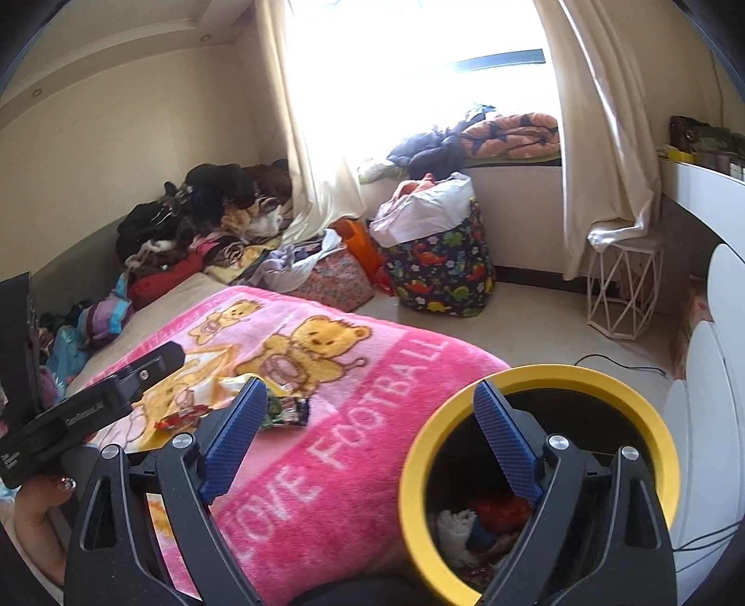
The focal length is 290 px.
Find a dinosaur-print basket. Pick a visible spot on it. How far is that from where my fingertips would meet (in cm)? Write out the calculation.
Where the fingertips would meet: pixel (373, 385), depth ≈ 12.9 cm
Dinosaur-print basket: pixel (443, 272), depth ≈ 119.3 cm
Forward = object depth − fingertip depth = 119.3 − 12.9 = 106.4 cm
Right of the fingertips ≈ 30.9 cm
Down from the fingertips ≈ -18.0 cm
Distance = √(forward² + right² + down²) = √(106.4² + 30.9² + (-18.0)²) = 112.2 cm
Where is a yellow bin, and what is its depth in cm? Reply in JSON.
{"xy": [583, 404], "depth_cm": 24.1}
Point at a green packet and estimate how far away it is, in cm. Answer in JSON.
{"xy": [285, 411], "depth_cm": 33.7}
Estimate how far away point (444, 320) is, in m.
1.330
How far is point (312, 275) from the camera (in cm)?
144.8
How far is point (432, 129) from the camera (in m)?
1.413
